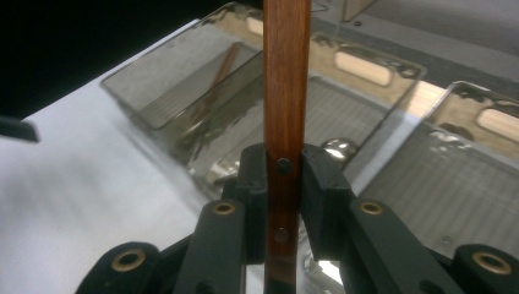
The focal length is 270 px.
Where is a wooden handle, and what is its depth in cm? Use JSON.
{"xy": [287, 12], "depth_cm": 7.6}
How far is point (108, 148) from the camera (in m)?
0.396
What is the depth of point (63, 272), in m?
0.291
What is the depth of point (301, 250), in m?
0.271
